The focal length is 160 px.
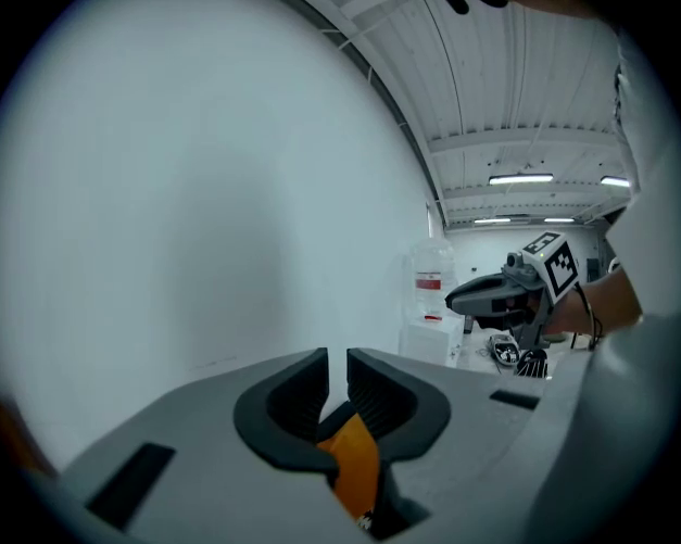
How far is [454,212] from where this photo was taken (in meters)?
5.123

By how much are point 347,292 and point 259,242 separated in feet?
1.193

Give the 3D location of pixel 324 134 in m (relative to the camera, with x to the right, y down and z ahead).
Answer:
(-0.061, -0.534, 0.520)

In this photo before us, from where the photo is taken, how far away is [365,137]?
0.786 metres

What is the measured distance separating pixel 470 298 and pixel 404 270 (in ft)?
3.282

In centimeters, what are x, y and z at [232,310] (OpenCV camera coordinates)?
(-22.1, 7.9, 29.7)

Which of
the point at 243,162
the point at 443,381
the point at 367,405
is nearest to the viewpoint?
the point at 443,381

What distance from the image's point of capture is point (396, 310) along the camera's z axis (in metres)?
1.029

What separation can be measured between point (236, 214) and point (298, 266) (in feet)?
0.659

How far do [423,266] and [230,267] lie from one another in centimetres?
104.2

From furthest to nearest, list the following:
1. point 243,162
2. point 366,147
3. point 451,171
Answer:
point 451,171 > point 366,147 > point 243,162

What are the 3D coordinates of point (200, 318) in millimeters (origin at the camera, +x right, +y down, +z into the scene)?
(-263, 89, 245)

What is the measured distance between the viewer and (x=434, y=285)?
0.913m

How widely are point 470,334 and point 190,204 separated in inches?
131.43

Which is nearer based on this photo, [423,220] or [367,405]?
[367,405]

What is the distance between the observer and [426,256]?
39.28 inches

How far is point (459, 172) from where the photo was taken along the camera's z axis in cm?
263.7

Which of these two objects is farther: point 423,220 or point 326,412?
point 423,220

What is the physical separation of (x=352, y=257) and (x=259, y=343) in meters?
0.441

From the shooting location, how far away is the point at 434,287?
2.993 feet

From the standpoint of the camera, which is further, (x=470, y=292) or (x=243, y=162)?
(x=243, y=162)

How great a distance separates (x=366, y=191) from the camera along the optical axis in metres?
0.755

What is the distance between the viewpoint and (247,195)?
1.050 feet
